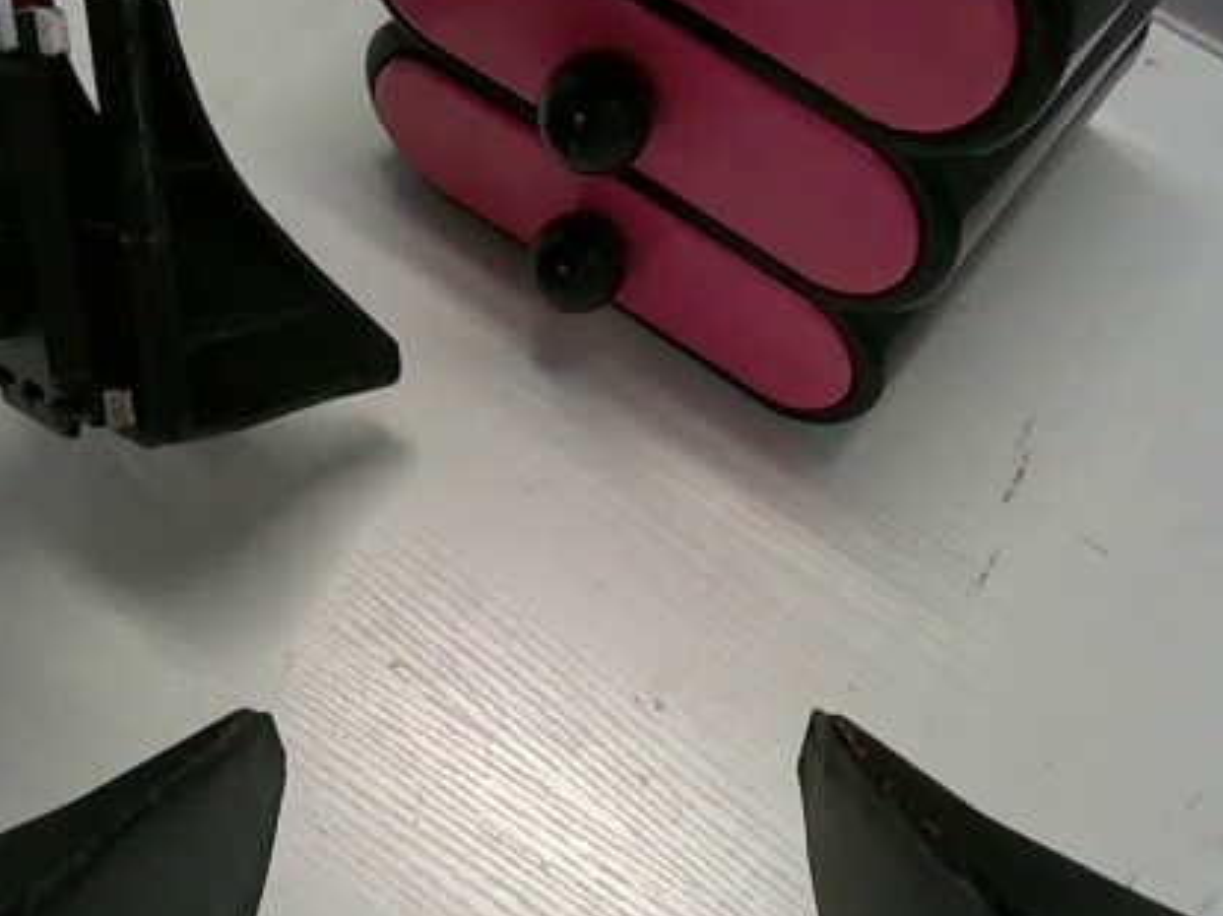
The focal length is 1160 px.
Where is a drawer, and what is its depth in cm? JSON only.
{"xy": [636, 96], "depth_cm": 29.6}
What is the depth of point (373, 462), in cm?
36.1
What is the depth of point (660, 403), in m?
0.378
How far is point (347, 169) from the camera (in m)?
0.403
